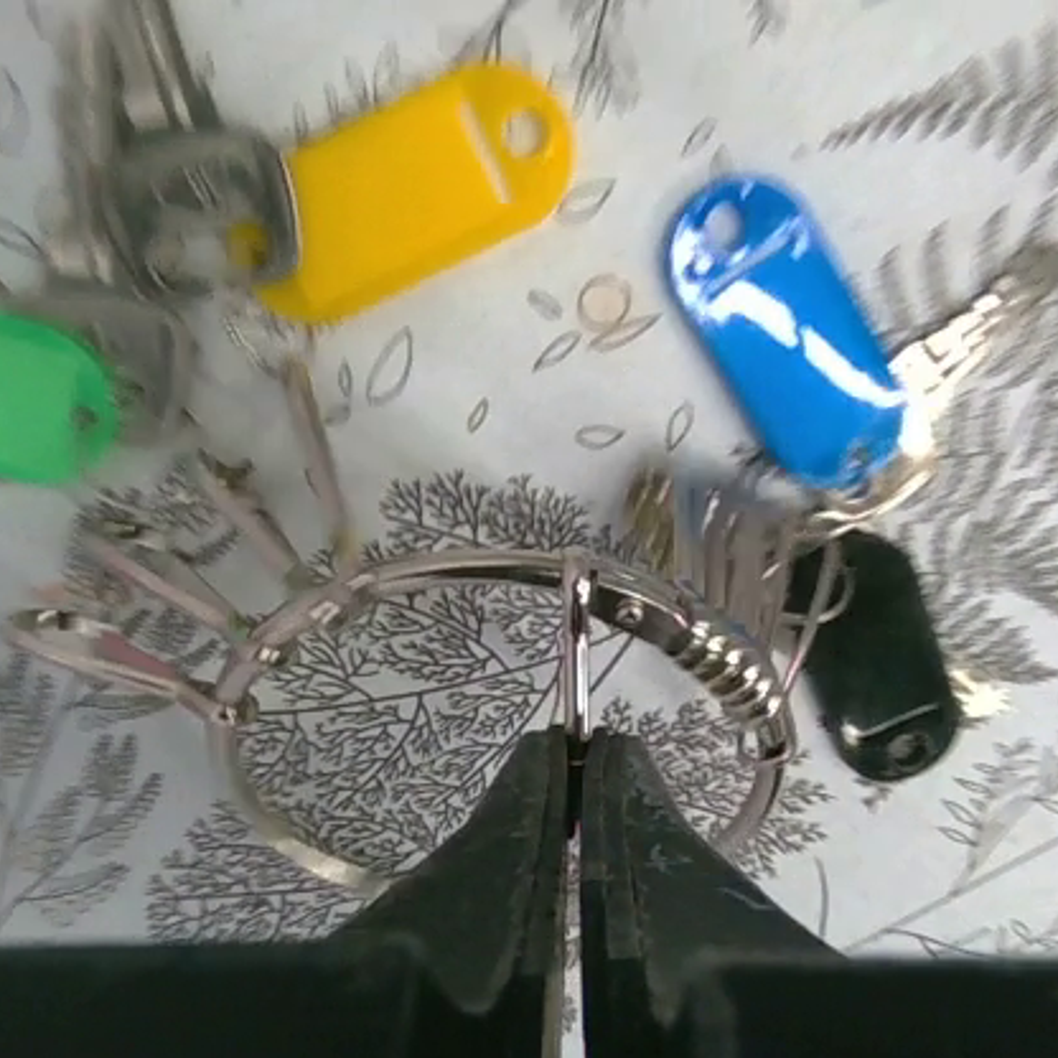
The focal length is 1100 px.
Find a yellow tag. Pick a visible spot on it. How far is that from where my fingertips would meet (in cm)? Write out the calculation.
Where the fingertips would meet: pixel (591, 760), depth ≈ 14.9 cm
Yellow tag: pixel (425, 179), depth ≈ 14.6 cm
Ahead = object depth - fingertip depth = 14.6 - 14.9 = -0.3 cm
Right of the fingertips ≈ -2.2 cm
Down from the fingertips ≈ -7.8 cm
Total distance = sqrt(ahead^2 + right^2 + down^2) = sqrt((-0.3)^2 + (-2.2)^2 + (-7.8)^2) = 8.1 cm
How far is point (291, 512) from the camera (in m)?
0.163
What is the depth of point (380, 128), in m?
0.144
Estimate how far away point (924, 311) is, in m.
0.165
